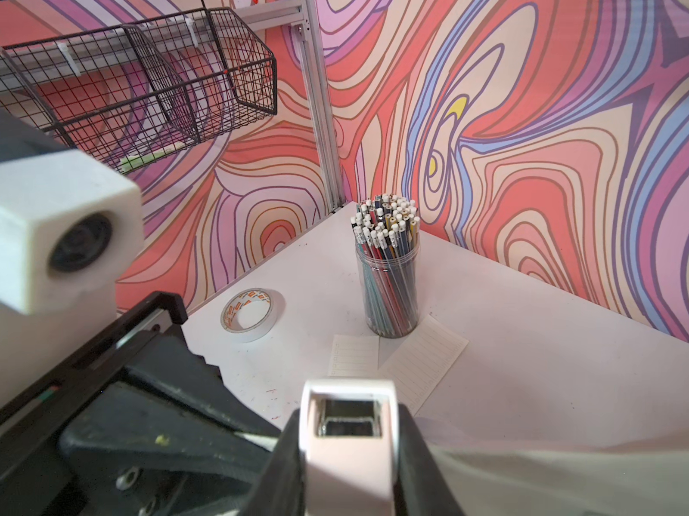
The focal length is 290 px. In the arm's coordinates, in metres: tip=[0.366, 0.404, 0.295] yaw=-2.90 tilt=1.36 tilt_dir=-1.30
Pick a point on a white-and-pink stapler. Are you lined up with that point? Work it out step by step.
White-and-pink stapler: at (349, 429)
Spot straight below the gripper: (354, 422)
Gap right in the picture ≈ -0.001 m
Gap up in the picture ≈ -0.004 m
Picture right, in the arm's axes = (cos(yaw), sin(yaw)) = (cos(-2.90), sin(-2.90)) = (-0.971, -0.239)
Picture up, in the arm's axes = (-sin(yaw), cos(yaw)) = (0.239, -0.971)
Move = gap right × picture right + gap up × picture up = -0.001 × (-0.971, -0.239) + (-0.004) × (0.239, -0.971) = (0.000, 0.004) m
New position = tip + move = (0.366, 0.404) + (0.000, 0.004) = (0.366, 0.408) m
Length of the move = √(0.000² + 0.004²) = 0.004 m
Lined up (within 0.02 m)? 0.004 < 0.02, so yes
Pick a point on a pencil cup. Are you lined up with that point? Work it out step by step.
Pencil cup: at (389, 272)
Spot straight below the gripper: (354, 422)
Gap right in the picture ≈ 0.025 m
Gap up in the picture ≈ 0.228 m
Picture right, in the arm's axes = (cos(yaw), sin(yaw)) = (cos(-2.90), sin(-2.90)) = (-0.971, -0.239)
Picture up, in the arm's axes = (-sin(yaw), cos(yaw)) = (0.239, -0.971)
Move = gap right × picture right + gap up × picture up = 0.025 × (-0.971, -0.239) + 0.228 × (0.239, -0.971) = (0.030, -0.227) m
New position = tip + move = (0.366, 0.404) + (0.030, -0.227) = (0.396, 0.177) m
Length of the move = √(0.030² + (-0.227)²) = 0.229 m
Lined up (within 0.02 m)? 0.229 ≥ 0.02, so no
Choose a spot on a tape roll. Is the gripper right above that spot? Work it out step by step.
Tape roll: at (248, 313)
Spot straight below the gripper: (354, 422)
Gap right in the picture ≈ -0.214 m
Gap up in the picture ≈ 0.288 m
Picture right, in the arm's axes = (cos(yaw), sin(yaw)) = (cos(-2.90), sin(-2.90)) = (-0.971, -0.239)
Picture up, in the arm's axes = (-sin(yaw), cos(yaw)) = (0.239, -0.971)
Move = gap right × picture right + gap up × picture up = -0.214 × (-0.971, -0.239) + 0.288 × (0.239, -0.971) = (0.277, -0.229) m
New position = tip + move = (0.366, 0.404) + (0.277, -0.229) = (0.643, 0.175) m
Length of the move = √(0.277² + (-0.229)²) = 0.359 m
Lined up (within 0.02 m)? 0.359 ≥ 0.02, so no
